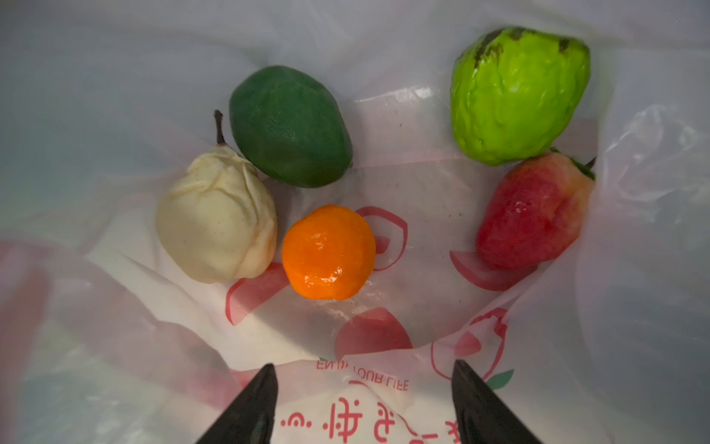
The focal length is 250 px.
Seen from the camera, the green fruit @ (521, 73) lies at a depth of 0.128 m.
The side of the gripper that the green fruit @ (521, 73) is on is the right.
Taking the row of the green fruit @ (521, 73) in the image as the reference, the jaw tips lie below it.
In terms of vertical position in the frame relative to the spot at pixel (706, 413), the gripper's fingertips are further up.
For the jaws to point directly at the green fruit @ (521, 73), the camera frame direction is up.
